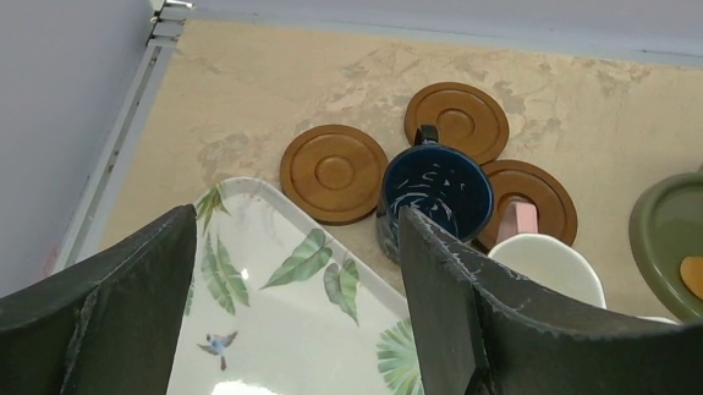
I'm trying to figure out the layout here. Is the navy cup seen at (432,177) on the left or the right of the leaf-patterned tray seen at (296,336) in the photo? right
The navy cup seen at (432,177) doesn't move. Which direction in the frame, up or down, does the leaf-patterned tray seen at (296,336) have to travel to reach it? up
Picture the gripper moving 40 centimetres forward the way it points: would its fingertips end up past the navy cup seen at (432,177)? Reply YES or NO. YES
